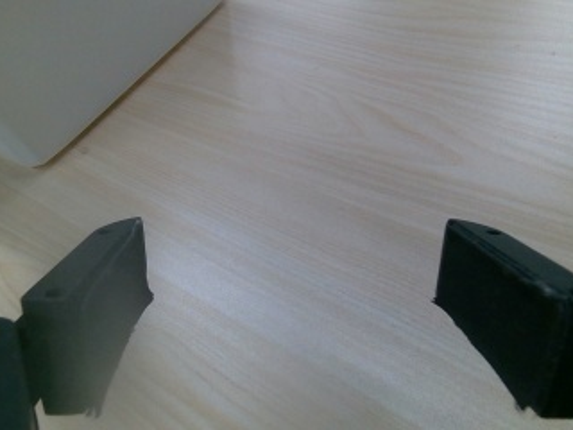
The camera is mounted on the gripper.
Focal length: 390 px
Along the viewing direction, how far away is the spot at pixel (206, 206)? About 21.5 cm from the camera.
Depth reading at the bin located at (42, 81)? The bin located at (42, 81) sits about 20.8 cm away.
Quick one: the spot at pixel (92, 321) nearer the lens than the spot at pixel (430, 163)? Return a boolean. true
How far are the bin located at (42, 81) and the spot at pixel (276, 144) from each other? roughly 13.8 cm
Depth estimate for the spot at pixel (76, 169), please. Estimated at 23.5 cm.
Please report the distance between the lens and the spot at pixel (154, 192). The camera is 22.3 cm from the spot at pixel (154, 192).
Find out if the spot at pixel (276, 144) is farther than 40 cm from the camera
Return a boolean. false
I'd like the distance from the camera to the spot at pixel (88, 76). Approximately 23.2 cm.
